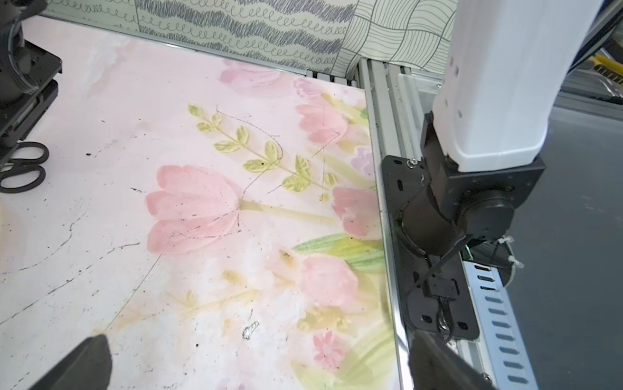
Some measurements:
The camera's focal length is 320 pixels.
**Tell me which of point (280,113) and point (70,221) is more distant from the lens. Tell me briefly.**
Farther: point (280,113)

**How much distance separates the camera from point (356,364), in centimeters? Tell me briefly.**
I'd say 29.5 centimeters.

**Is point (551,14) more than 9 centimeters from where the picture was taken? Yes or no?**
Yes

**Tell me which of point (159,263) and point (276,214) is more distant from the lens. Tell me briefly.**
Point (276,214) is farther.

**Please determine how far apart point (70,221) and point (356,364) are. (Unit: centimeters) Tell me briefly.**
roughly 28.8 centimeters

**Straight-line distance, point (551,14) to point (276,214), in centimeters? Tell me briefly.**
Best guess: 25.5 centimeters.

